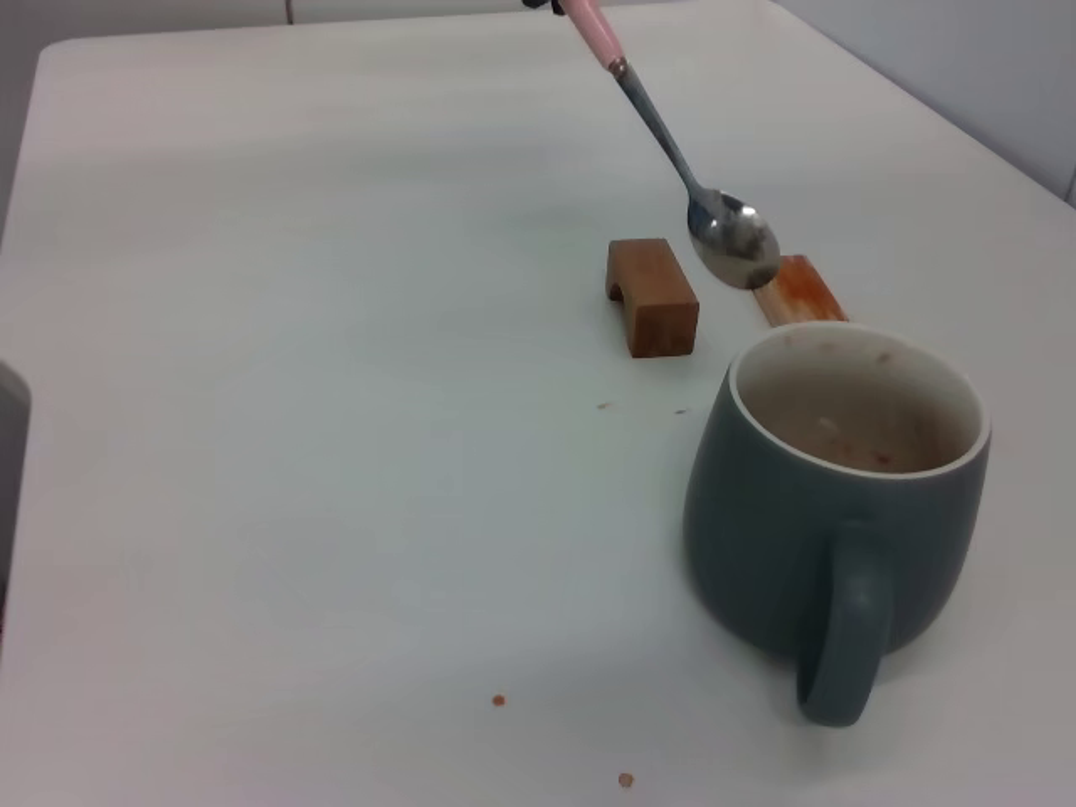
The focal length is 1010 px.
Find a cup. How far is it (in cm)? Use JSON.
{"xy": [834, 491], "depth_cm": 29.5}
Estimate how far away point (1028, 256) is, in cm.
56.8
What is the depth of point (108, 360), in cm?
45.8
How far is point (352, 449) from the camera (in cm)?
41.9
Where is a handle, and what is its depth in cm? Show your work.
Position in the image: (846, 643)
Edges: (823, 723), (875, 537)
Apparent span = sqrt((875 - 823)^2 + (723 - 537)^2) = 193 px
Actual span: about 5.6 cm
Depth = focal length * actual span / apparent span = 1010 * 5.6 / 193 = 29.3 cm
